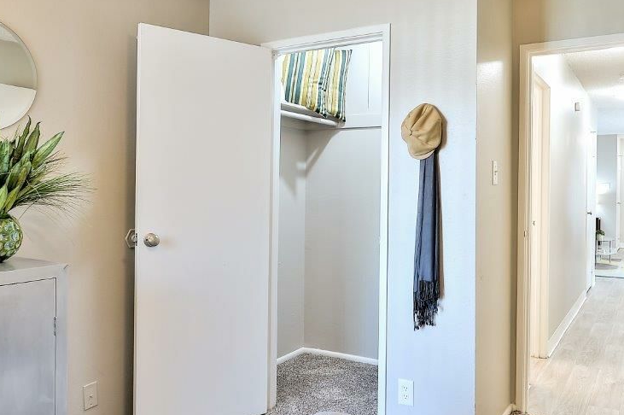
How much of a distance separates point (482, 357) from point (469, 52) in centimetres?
143

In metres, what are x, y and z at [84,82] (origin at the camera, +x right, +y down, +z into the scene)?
(-1.05, -0.58, 2.74)

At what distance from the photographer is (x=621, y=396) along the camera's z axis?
341 cm

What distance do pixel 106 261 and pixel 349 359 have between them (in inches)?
80.2

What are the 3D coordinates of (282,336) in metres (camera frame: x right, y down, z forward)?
(-0.20, 0.94, 4.27)

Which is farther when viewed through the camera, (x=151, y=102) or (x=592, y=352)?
(x=592, y=352)

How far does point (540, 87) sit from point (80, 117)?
3.04 meters

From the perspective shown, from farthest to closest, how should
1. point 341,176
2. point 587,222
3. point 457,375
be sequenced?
point 587,222 > point 341,176 > point 457,375

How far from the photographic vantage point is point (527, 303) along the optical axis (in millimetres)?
3254

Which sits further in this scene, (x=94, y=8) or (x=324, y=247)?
(x=324, y=247)

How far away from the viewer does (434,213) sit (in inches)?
104

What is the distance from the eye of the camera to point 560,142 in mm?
4855

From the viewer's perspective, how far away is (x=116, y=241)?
2917 millimetres

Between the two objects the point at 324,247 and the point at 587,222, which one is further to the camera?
the point at 587,222

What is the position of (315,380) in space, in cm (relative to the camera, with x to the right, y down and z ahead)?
(3, 112, 378)

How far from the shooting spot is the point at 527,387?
3264 mm

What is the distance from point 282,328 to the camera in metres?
4.27

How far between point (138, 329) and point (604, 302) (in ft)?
17.9

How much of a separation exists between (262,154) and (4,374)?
64.5 inches

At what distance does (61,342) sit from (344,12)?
6.58ft

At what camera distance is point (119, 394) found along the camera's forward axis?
2965mm

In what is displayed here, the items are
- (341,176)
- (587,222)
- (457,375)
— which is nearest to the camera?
(457,375)

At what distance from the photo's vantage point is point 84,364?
278 cm
